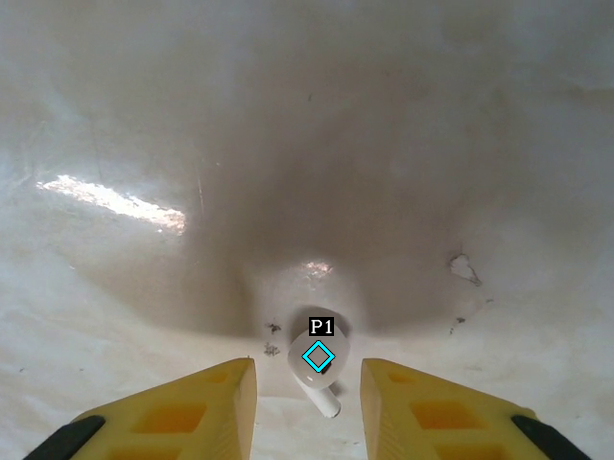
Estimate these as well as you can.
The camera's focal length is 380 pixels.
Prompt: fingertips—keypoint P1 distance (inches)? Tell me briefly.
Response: About 0.2 inches from keypoint P1.

